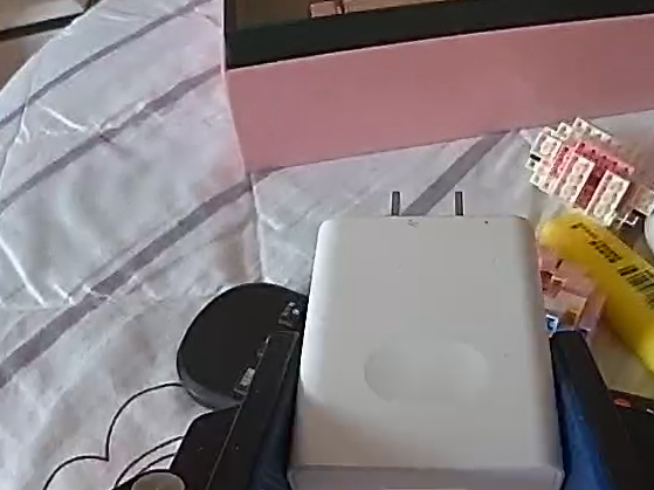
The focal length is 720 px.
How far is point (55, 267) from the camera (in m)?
0.224
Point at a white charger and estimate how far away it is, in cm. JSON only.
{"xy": [424, 354], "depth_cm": 10.4}
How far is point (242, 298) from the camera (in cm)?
20.5
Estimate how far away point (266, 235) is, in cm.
23.9
